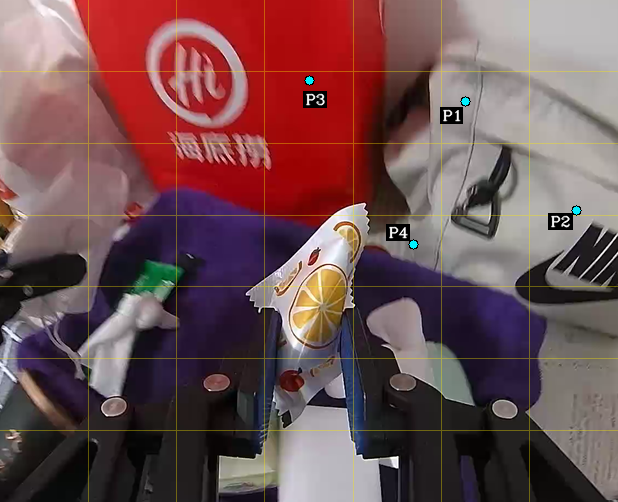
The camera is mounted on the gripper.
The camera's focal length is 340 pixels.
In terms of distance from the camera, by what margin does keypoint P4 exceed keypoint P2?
I'd say 10 centimetres.
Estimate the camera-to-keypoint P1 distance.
Around 19 centimetres.
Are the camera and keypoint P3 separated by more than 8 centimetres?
Yes.
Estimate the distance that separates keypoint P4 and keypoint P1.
The distance is about 12 centimetres.
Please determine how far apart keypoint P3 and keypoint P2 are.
19 centimetres or so.
